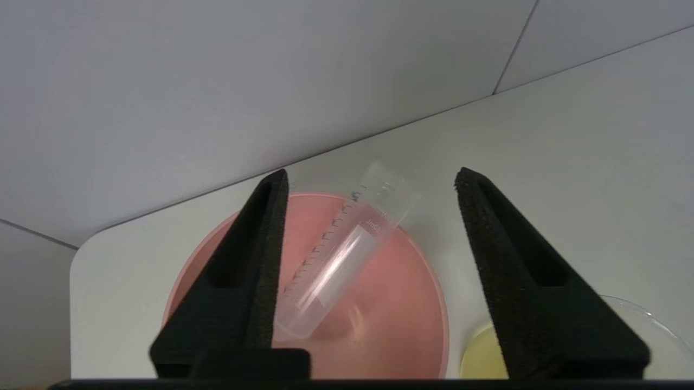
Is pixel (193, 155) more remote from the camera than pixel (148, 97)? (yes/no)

Yes.

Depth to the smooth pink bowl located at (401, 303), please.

215 millimeters.

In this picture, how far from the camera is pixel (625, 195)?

285 millimeters.

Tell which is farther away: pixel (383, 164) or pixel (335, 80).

Pixel (383, 164).

